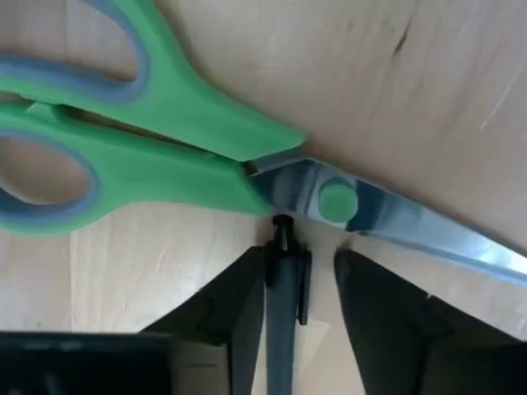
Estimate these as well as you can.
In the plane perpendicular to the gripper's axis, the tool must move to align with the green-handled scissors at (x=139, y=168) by 4 cm left and 3 cm up.
